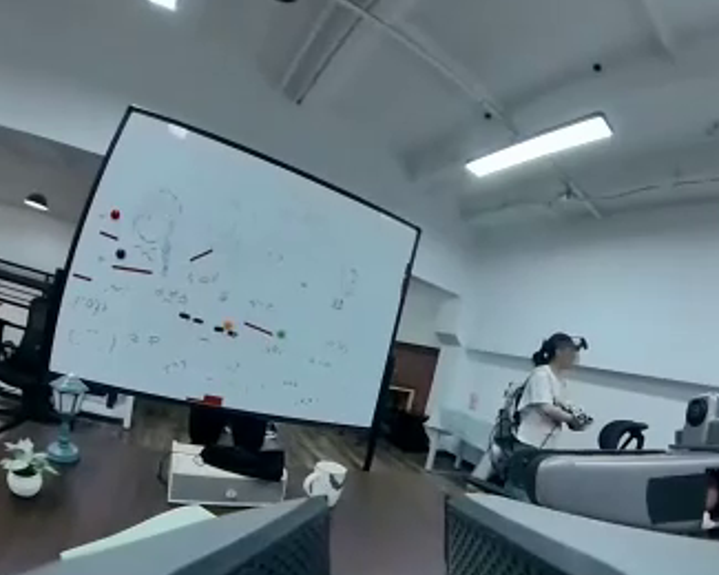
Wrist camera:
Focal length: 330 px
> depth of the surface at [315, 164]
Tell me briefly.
Depth: 3.47 m.
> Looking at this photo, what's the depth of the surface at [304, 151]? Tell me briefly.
That's 3.41 m.
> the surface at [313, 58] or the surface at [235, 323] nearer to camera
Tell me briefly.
The surface at [235, 323] is closer.
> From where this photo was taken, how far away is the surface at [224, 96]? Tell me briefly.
3.02 m from the camera.
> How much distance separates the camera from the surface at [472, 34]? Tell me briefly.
It's about 2.16 m away.
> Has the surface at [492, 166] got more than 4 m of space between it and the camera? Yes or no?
no
